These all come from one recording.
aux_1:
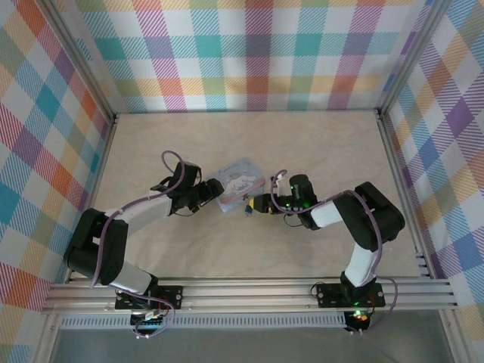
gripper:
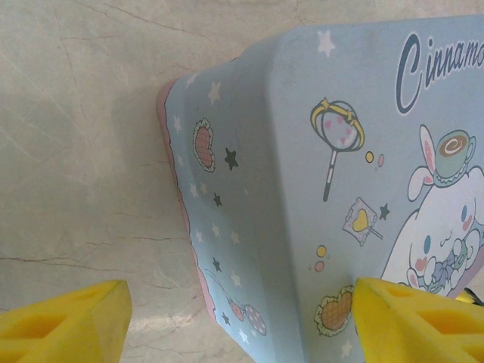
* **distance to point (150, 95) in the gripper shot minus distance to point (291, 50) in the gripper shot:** 0.058 m
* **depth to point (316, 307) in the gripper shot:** 0.081 m
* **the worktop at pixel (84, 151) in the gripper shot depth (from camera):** 0.110 m
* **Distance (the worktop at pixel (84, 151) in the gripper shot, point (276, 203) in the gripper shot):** 0.079 m
